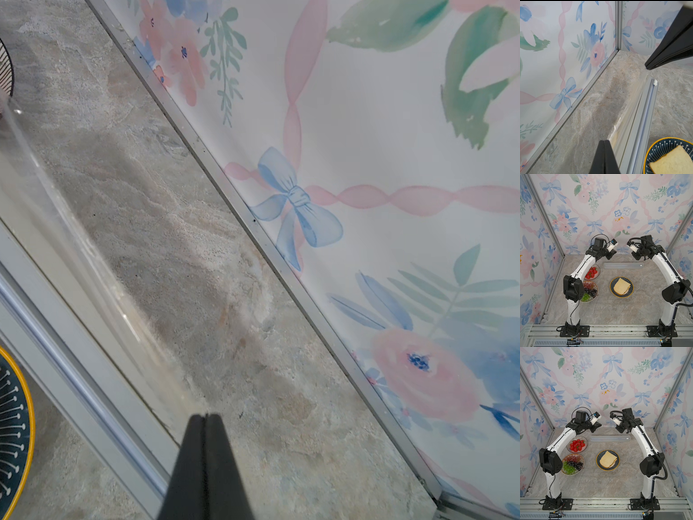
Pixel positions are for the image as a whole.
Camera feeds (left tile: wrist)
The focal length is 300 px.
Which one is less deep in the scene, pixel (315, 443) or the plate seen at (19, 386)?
Between the plate seen at (19, 386) and pixel (315, 443), the nearer to the camera turns out to be the plate seen at (19, 386).
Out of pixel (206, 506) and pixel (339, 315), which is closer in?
In this photo, of pixel (206, 506) and pixel (339, 315), the one closer to the camera is pixel (206, 506).
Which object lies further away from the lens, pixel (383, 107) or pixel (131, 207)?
Between pixel (383, 107) and pixel (131, 207), the more distant from the lens is pixel (131, 207).
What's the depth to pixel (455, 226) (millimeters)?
The scene depth at pixel (455, 226) is 317 mm.
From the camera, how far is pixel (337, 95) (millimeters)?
Relative to the camera, pixel (337, 95) sits at a depth of 315 mm.
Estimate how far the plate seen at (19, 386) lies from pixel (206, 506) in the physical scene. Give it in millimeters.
Pixel (206, 506) and the plate seen at (19, 386) sit about 292 mm from each other.
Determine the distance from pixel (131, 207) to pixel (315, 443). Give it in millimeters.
Measured point to point, pixel (131, 207) and pixel (315, 443) are 386 mm apart.
